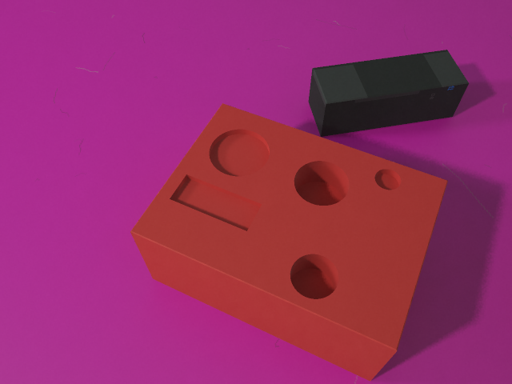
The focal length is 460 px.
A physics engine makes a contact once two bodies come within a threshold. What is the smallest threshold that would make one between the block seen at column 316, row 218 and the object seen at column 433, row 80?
4.7 cm
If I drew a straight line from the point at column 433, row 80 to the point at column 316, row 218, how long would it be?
15.1 cm
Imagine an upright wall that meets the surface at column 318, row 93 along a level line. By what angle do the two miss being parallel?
2°
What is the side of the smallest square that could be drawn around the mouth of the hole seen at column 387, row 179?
1.3 cm
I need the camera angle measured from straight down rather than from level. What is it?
34°
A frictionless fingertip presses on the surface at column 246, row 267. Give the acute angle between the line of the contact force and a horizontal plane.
90°
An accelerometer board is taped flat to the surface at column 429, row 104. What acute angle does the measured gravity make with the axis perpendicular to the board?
90°
